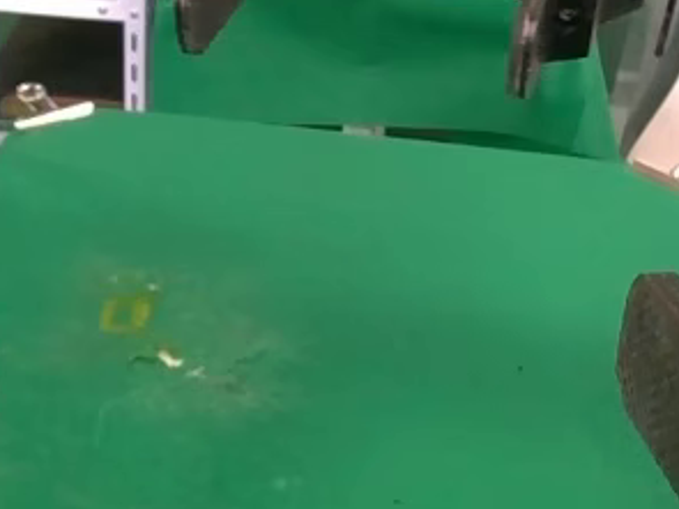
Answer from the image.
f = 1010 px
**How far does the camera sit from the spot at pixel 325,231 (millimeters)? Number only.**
765

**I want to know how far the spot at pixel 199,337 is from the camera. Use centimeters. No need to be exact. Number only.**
64

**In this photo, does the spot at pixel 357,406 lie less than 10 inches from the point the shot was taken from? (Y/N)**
N

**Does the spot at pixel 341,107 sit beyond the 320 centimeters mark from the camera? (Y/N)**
N

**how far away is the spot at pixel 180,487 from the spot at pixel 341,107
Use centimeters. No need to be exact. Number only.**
101

